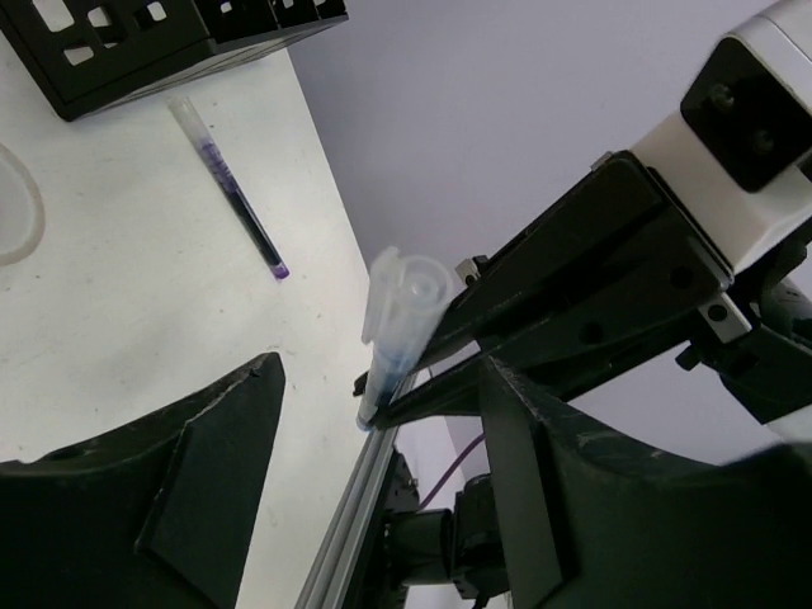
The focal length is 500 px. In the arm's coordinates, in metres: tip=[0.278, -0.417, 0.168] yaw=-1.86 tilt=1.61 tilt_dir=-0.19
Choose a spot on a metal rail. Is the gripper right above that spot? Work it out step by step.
Metal rail: pixel (338, 546)
Spot straight below the gripper: (29, 452)
Offset right in the image ≈ 0.245 m
Offset up in the image ≈ 0.048 m, ignoring height (the point only appears below the landing spot because of the viewpoint)
Image right, in the arm's axes = (cos(yaw), sin(yaw)) = (cos(-1.86), sin(-1.86)) = (-0.285, -0.958)
Image up, in the arm's axes = (-sin(yaw), cos(yaw)) = (0.958, -0.285)
Move = offset right × image right + offset up × image up = 0.245 × (-0.285, -0.958) + 0.048 × (0.958, -0.285) = (-0.024, -0.248) m
New position = tip + move = (0.278, -0.417) + (-0.024, -0.248) = (0.254, -0.665) m
Distance to move = √((-0.024)² + (-0.248)²) = 0.249 m
Lined up (within 0.02 m)? 0.249 ≥ 0.02, so no
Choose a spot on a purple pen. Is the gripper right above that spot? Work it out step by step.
Purple pen: pixel (235, 190)
Spot straight below the gripper: (29, 452)
Offset right in the image ≈ 0.022 m
Offset up in the image ≈ 0.210 m
Image right, in the arm's axes = (cos(yaw), sin(yaw)) = (cos(-1.86), sin(-1.86)) = (-0.285, -0.958)
Image up, in the arm's axes = (-sin(yaw), cos(yaw)) = (0.958, -0.285)
Move = offset right × image right + offset up × image up = 0.022 × (-0.285, -0.958) + 0.210 × (0.958, -0.285) = (0.195, -0.081) m
New position = tip + move = (0.278, -0.417) + (0.195, -0.081) = (0.473, -0.498) m
Distance to move = √(0.195² + (-0.081)²) = 0.211 m
Lined up (within 0.02 m)? 0.211 ≥ 0.02, so no
